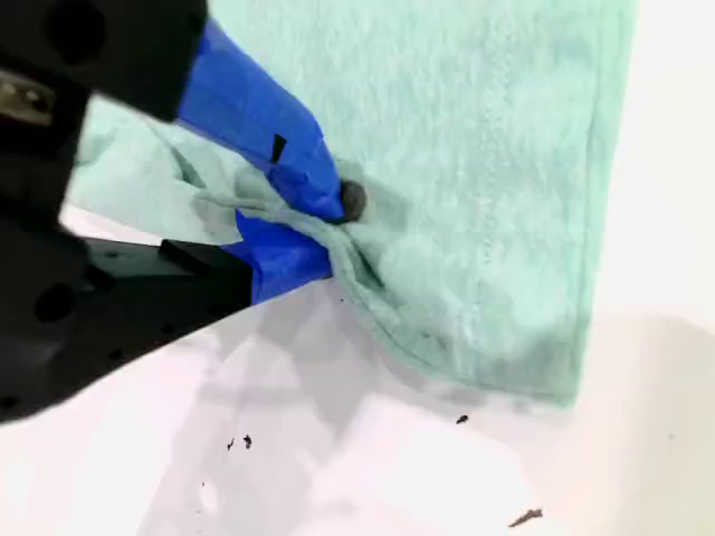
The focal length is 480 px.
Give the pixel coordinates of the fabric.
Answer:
(492,168)

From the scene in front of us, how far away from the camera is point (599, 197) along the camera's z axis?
9.7 centimetres

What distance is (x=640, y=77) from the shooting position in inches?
3.78

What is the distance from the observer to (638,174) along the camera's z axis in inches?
3.78

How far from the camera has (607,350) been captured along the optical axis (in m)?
0.098

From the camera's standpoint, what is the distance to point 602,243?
9.7 centimetres

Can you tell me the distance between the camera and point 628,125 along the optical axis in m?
0.097

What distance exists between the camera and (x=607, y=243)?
0.320ft
